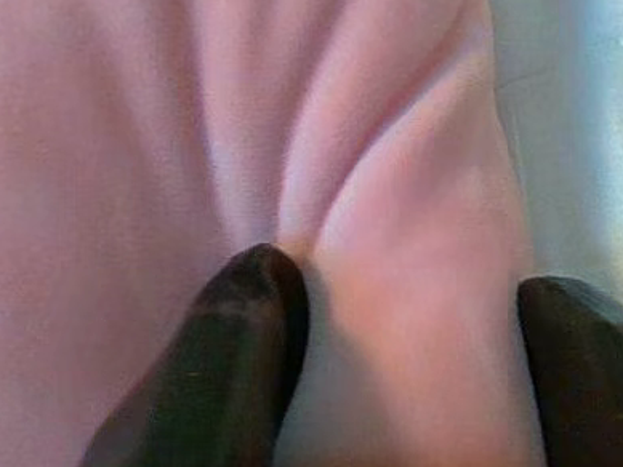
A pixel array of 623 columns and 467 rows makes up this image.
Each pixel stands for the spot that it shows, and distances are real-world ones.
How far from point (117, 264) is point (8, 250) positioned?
14mm

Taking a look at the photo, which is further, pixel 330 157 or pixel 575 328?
pixel 330 157

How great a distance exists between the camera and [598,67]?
5.58 inches

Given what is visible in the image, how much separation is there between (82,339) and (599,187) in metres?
0.101

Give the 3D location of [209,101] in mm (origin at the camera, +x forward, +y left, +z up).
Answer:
(104, 16, 21)

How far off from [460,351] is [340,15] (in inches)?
2.25

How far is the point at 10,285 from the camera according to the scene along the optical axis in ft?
0.296

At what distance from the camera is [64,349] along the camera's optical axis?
0.089 meters

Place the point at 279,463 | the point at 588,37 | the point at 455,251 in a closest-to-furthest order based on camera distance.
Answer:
the point at 279,463 → the point at 455,251 → the point at 588,37

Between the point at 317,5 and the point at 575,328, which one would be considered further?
the point at 317,5

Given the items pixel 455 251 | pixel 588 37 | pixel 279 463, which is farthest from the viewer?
pixel 588 37

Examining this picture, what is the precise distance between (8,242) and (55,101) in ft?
0.073

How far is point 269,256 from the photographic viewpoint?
0.091 meters

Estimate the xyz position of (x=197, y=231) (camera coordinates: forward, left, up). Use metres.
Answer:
(0.104, 0.018, 0.000)

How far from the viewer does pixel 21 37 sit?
100mm

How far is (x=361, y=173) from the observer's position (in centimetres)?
10.4

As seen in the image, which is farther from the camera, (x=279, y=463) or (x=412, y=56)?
(x=412, y=56)

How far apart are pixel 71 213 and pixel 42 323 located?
0.017 m

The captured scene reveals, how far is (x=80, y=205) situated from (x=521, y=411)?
68mm

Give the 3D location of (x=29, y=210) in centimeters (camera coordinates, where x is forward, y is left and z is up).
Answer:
(9.5, 4.0, 0.3)

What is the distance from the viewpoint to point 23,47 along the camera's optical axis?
100 mm

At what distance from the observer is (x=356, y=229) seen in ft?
0.330

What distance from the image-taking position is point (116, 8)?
4.05 inches
